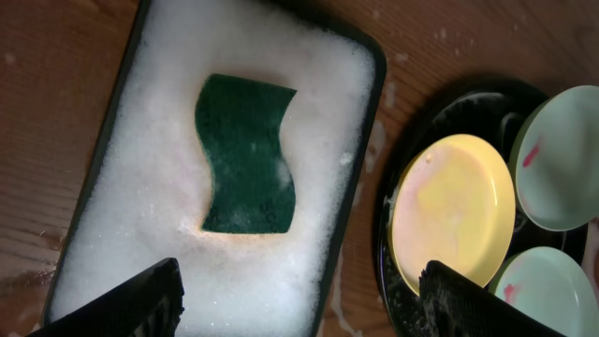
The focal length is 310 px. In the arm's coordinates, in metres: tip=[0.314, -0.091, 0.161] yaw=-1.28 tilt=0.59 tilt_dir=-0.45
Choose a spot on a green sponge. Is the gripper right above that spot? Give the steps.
Green sponge: at (245, 154)
Where the gripper would land: (223, 209)
Offset right in the image ≈ 0.015 m
Offset up in the image ≈ 0.039 m
Image right, in the arm's axes = (cos(yaw), sin(yaw)) = (cos(-1.28), sin(-1.28)) = (0.287, -0.958)
Image up, in the arm's axes = (-sin(yaw), cos(yaw)) = (0.958, 0.287)
Move = offset right · image right + offset up · image up = 0.015 · (0.287, -0.958) + 0.039 · (0.958, 0.287) = (0.042, -0.003) m
New position = tip + move = (0.314, -0.091) + (0.042, -0.003) = (0.356, -0.094) m
Distance to move = √(0.042² + (-0.003)²) = 0.042 m
Lined up (within 0.02 m)? 0.042 ≥ 0.02, so no
